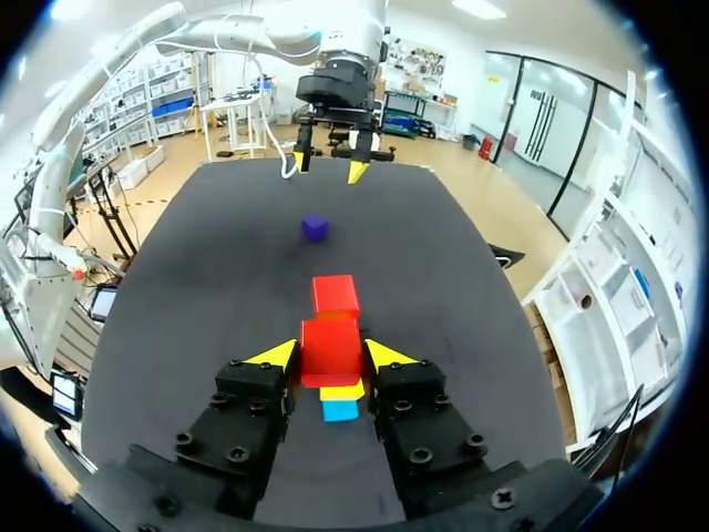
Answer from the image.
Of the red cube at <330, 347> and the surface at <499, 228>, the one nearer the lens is the red cube at <330, 347>.
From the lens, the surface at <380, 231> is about 15.8 inches away.
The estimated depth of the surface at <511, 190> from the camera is 103.4 inches.
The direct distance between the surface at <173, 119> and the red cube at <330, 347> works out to 196.4 inches.
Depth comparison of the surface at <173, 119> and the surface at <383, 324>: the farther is the surface at <173, 119>.
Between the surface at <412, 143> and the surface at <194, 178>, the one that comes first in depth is the surface at <194, 178>.
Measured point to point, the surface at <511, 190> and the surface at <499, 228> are 55.6 inches apart.
